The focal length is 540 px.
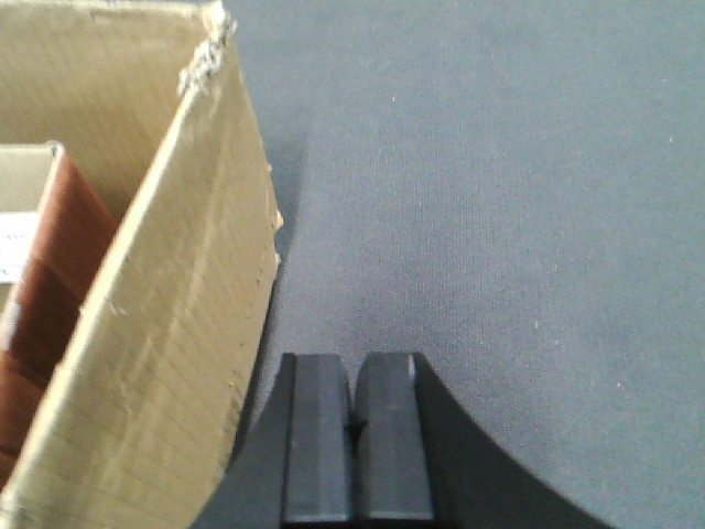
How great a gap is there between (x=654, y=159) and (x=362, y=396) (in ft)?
1.370

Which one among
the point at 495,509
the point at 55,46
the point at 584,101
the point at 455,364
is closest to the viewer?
the point at 495,509

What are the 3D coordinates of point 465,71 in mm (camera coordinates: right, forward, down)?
(108, 517, -167)

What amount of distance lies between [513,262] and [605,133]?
14.5 centimetres

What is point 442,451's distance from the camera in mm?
77

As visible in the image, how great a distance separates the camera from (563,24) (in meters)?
0.533

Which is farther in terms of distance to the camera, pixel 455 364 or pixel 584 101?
pixel 584 101

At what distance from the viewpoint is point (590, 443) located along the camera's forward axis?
31.4cm

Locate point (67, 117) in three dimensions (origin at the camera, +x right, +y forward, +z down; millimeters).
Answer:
(-173, 333, -79)

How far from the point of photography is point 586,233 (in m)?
0.403

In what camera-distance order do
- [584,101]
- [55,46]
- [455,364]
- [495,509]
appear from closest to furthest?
[495,509]
[55,46]
[455,364]
[584,101]

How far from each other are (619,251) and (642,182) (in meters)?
0.066

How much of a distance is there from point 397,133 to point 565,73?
0.170 m

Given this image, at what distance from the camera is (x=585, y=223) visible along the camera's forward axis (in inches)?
16.08

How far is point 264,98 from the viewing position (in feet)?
1.717

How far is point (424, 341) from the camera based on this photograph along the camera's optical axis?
1.215 ft

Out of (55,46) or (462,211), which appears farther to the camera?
(462,211)

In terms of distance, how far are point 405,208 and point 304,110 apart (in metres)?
0.151

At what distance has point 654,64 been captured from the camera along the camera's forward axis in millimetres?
488

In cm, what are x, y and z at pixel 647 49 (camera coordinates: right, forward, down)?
(27.0, 49.9, -18.1)

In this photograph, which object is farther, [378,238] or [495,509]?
[378,238]

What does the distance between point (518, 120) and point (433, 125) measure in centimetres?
7.5

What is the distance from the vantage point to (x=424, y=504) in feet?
0.237
